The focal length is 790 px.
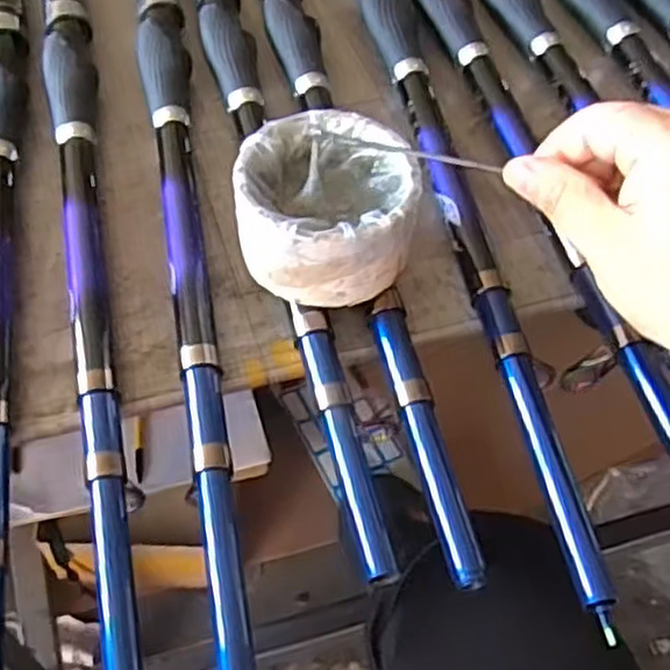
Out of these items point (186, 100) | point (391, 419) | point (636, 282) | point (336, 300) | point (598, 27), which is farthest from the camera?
point (391, 419)

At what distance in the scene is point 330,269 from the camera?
1.137ft

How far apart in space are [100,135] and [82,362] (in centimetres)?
17.8

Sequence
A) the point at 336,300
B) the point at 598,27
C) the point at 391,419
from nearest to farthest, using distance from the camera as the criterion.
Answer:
the point at 336,300 < the point at 598,27 < the point at 391,419

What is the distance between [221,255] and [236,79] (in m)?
0.123

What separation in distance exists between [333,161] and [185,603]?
78.0cm

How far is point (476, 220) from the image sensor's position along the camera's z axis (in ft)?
1.353

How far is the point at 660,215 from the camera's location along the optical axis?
279 millimetres

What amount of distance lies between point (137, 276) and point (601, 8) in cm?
35.3

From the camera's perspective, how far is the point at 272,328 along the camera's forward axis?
38.3 centimetres

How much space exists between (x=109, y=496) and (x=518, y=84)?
0.365 meters

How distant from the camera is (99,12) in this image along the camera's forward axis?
1.758 ft

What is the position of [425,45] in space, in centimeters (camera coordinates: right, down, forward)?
(5.7, -18.7, 51.7)

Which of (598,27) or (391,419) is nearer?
(598,27)

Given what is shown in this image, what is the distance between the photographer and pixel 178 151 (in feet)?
1.428

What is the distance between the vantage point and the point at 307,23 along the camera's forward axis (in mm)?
502

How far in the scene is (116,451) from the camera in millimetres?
327

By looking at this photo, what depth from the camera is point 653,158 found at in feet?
0.914

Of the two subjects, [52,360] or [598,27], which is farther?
[598,27]

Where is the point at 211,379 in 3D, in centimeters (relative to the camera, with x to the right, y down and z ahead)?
(-5.6, 2.0, 34.9)

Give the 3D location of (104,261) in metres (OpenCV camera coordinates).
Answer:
(-0.118, -0.038, 0.396)

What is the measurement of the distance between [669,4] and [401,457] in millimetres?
650
